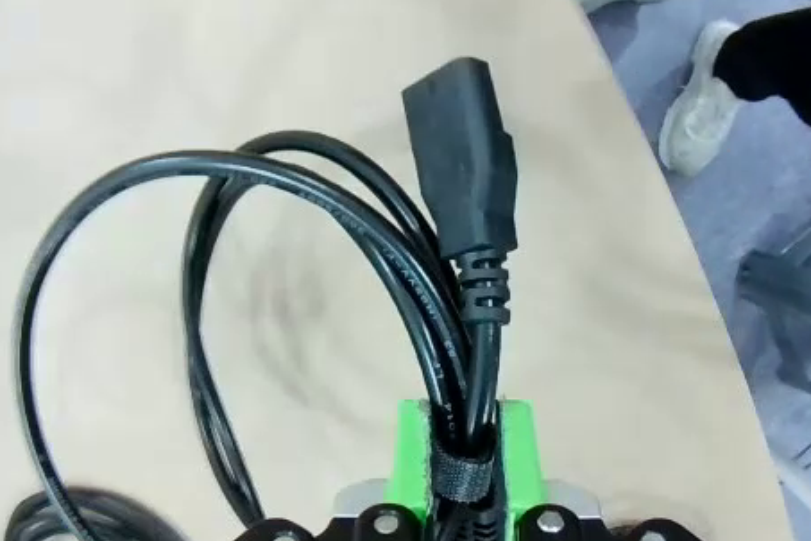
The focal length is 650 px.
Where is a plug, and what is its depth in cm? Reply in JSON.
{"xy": [462, 154], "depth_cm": 14.5}
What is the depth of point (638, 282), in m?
0.297
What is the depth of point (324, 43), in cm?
26.6
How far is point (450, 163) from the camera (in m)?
0.147
